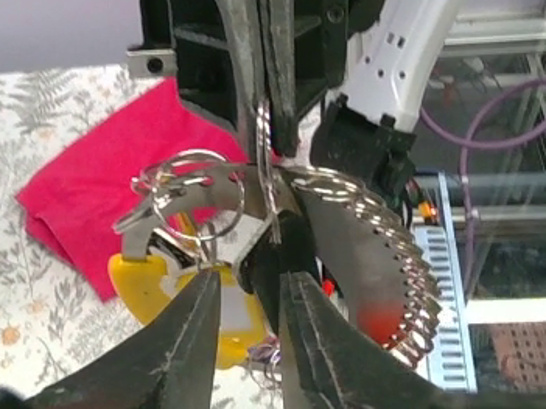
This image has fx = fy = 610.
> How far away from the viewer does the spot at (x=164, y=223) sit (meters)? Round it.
0.16 m
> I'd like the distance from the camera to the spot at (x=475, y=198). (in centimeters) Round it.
64 cm
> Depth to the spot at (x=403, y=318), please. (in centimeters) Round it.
16 cm
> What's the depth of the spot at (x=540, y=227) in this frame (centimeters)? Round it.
62 cm
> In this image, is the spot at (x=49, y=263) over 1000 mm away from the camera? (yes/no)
No
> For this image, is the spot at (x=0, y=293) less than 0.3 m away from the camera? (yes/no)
No
